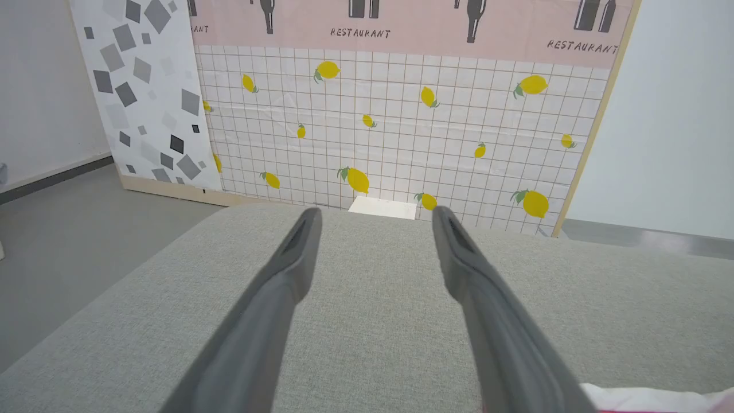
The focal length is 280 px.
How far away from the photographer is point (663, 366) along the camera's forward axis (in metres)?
0.23

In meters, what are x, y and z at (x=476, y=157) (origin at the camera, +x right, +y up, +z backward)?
(0.322, 0.117, -0.814)

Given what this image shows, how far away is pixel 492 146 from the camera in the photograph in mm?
791

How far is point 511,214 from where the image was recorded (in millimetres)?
857

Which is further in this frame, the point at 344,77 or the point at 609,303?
the point at 344,77

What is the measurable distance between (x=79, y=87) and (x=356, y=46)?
4.471 ft

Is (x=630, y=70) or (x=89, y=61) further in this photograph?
(x=89, y=61)

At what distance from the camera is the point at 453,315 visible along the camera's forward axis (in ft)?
0.91

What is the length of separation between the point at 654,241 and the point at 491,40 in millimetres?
851

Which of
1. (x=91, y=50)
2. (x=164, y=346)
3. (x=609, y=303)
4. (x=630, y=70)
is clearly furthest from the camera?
(x=91, y=50)

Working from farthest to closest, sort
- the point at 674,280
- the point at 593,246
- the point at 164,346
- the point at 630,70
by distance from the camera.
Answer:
1. the point at 630,70
2. the point at 593,246
3. the point at 674,280
4. the point at 164,346

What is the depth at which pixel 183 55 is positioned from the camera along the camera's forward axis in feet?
2.86

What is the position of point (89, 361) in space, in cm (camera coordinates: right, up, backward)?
(-23.8, -14.2, -23.4)

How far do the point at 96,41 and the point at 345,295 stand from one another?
1.25 meters

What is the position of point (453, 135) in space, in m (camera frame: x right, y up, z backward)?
(0.251, 0.179, -0.803)

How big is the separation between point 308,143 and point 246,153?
0.777 ft

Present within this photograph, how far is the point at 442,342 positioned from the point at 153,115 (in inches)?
46.11

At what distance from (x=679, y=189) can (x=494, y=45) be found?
73.5 centimetres

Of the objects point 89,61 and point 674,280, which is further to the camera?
point 89,61

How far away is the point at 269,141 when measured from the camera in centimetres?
94.0

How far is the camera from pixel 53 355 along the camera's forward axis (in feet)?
0.77

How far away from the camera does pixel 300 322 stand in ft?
0.88

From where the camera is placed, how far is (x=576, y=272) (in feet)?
1.13
